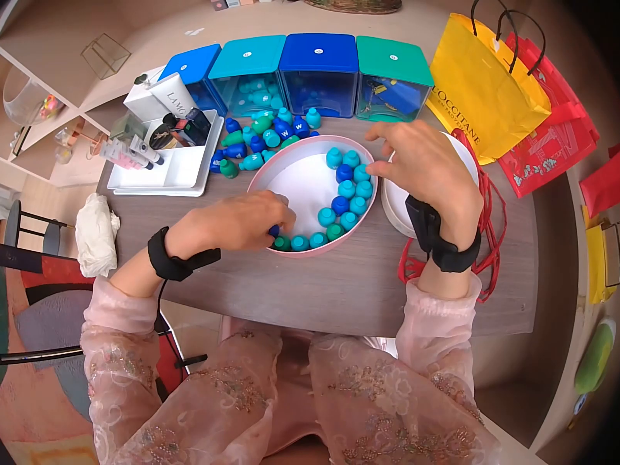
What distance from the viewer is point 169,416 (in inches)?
5.54

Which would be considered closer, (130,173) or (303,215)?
(303,215)

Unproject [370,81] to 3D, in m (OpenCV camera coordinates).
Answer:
(0.119, -0.275, 0.363)

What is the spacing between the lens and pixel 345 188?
0.34m

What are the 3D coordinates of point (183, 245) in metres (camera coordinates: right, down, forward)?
(-0.124, 0.012, 0.211)

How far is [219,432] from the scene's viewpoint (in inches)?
5.86

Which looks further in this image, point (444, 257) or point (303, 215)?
point (303, 215)

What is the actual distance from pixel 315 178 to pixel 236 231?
19.1cm

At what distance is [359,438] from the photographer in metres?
0.17

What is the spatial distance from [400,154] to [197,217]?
0.20 metres

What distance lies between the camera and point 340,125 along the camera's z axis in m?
0.41

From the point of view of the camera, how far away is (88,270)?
31.9 cm

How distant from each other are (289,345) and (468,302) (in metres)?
0.35

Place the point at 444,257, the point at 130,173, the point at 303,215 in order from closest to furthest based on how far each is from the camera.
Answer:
the point at 444,257, the point at 303,215, the point at 130,173

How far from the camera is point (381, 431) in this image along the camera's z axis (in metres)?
0.17

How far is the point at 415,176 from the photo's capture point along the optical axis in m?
0.18

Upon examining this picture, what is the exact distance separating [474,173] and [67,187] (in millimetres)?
2277

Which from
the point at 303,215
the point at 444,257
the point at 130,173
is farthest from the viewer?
the point at 130,173

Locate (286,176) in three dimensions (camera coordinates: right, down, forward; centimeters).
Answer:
(-3.8, -9.3, 38.6)

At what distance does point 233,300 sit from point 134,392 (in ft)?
0.71

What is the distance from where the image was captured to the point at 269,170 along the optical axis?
35.4 cm

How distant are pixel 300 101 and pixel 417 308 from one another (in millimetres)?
396
